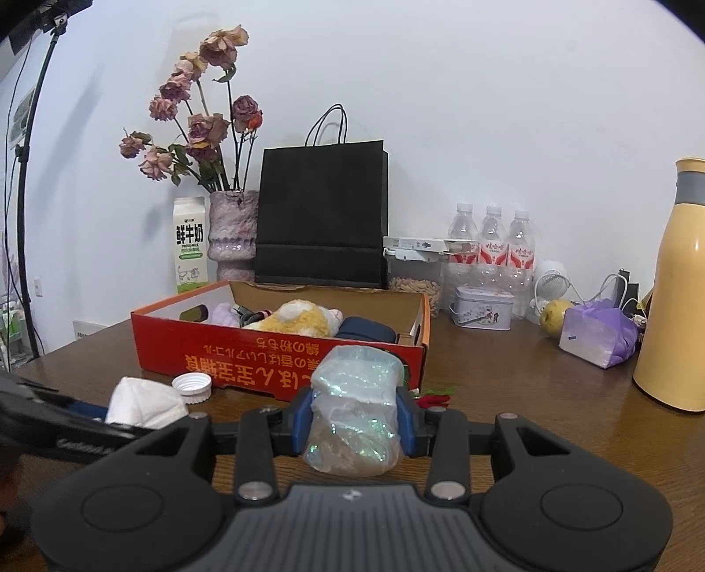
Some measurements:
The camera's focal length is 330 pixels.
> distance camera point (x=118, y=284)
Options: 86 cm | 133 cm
86 cm
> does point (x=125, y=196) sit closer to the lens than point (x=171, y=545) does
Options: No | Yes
No
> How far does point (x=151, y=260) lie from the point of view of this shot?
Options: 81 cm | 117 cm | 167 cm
81 cm
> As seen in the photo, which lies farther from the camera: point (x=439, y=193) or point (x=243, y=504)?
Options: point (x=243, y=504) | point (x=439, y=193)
point (x=439, y=193)
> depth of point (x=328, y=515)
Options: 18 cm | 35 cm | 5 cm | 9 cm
5 cm
